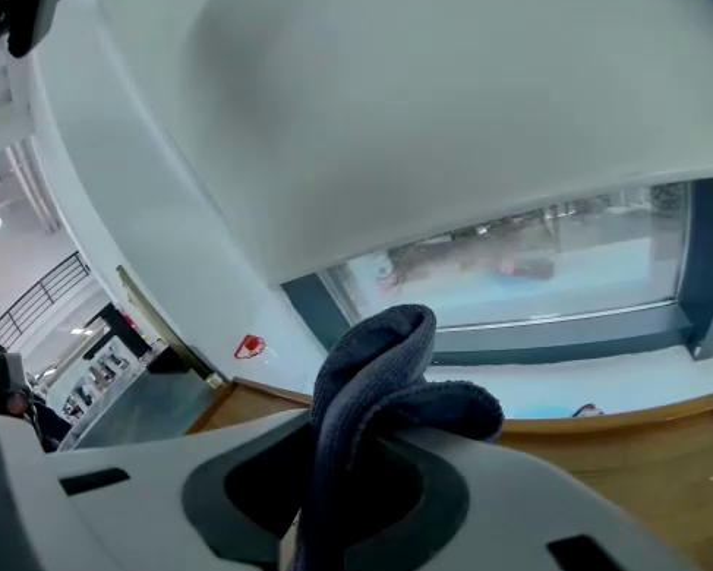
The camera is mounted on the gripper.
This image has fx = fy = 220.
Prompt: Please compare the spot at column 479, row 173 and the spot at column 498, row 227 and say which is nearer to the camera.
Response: spot at column 479, row 173

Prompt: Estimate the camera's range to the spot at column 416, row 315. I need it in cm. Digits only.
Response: 10.3

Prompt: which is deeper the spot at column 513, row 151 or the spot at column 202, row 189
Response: spot at column 202, row 189

